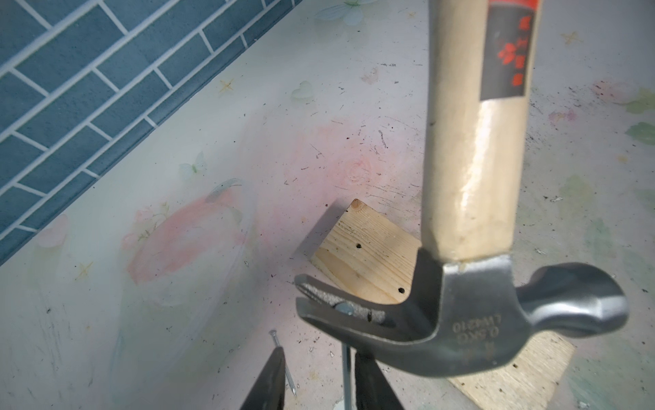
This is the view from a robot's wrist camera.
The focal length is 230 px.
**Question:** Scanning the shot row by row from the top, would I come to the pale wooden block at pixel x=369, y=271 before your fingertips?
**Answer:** yes

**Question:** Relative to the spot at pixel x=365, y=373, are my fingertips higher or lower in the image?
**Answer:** higher

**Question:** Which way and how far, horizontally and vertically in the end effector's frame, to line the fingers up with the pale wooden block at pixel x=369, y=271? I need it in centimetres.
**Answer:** right 4.5 cm, then down 4.7 cm

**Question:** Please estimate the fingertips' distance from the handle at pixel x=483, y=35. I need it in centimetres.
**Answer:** 11.2 cm

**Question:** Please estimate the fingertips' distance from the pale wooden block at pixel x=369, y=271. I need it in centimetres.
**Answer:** 12.4 cm

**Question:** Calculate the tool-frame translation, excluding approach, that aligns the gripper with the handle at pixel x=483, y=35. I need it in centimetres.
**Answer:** right 4.5 cm, then up 10.2 cm

